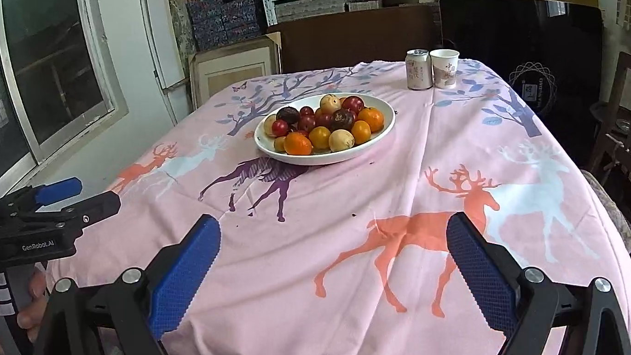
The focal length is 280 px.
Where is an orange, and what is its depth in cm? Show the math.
Location: (372, 116)
Endpoints: (362, 109), (383, 127)
Size in pixels = √((383 - 362)² + (127 - 109)²) = 28 px
Actual size ≈ 4.8 cm
Depth = focal length · actual size / size in pixels = 280 · 4.8 / 28 = 48.0 cm
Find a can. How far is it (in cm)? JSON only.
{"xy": [418, 62], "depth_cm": 63.8}
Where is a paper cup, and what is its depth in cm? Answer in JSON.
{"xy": [443, 58], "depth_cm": 60.8}
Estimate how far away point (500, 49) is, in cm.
117.2
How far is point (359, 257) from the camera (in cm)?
27.2
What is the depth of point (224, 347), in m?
0.186
